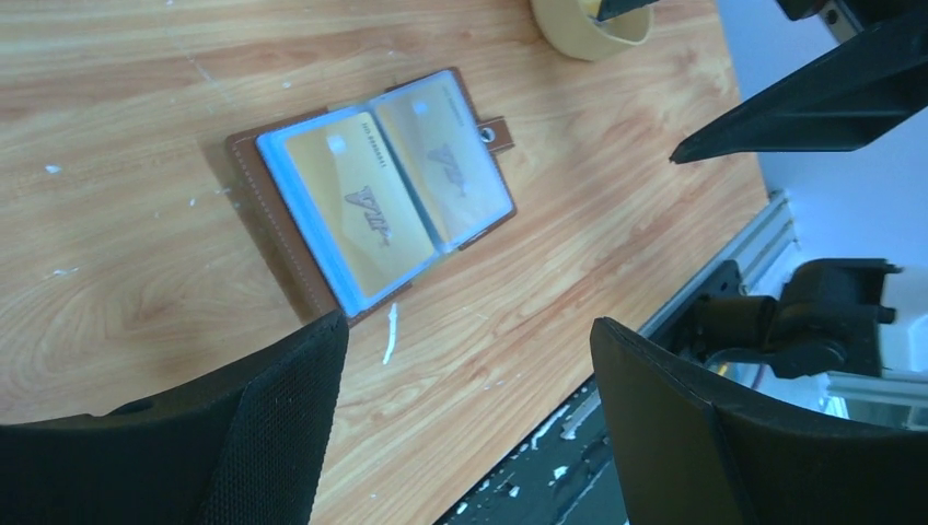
Prompt: Estimate the physical length of the gold credit card at (339,153) from the picture.
Response: Approximately 3.3 inches.

Prompt: The gold credit card at (339,153) is how far from the camera?
Response: I'd estimate 9.3 inches.

Prompt: Along the viewing direction, how far away is the card holder at (336,223)?
Response: That's 9.1 inches.

Prompt: Quick check: the card holder at (336,223) wider than 7 inches? (Y/N)
Response: N

